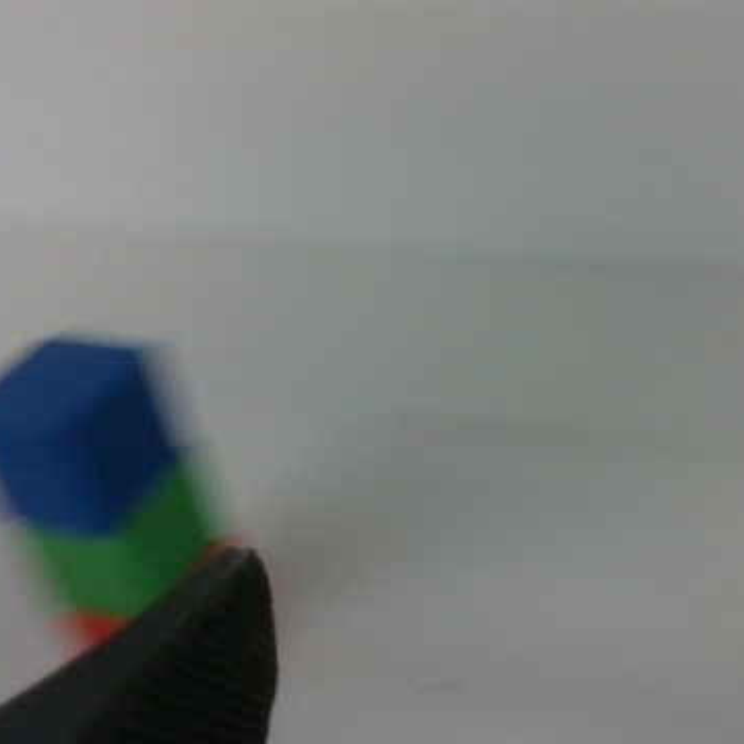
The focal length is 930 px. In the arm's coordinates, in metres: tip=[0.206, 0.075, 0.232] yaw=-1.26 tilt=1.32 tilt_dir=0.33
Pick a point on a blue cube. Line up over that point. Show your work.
Blue cube: at (63, 420)
Where the gripper would land: below the image
Error right in the image: about -0.164 m
Error up in the image: about 0.172 m
Image right, in the arm's axes = (cos(yaw), sin(yaw)) = (cos(-1.26), sin(-1.26)) = (0.306, -0.952)
Image up, in the arm's axes = (-sin(yaw), cos(yaw)) = (0.952, 0.306)
Move = error right * image right + error up * image up = -0.164 * (0.306, -0.952) + 0.172 * (0.952, 0.306) = (0.114, 0.209) m
New position = tip + move = (0.206, 0.075) + (0.114, 0.209) = (0.320, 0.284) m
Distance to move = sqrt(0.114^2 + 0.209^2) = 0.238 m
Lined up before moving (within 0.02 m)? 0.238 >= 0.02, so no
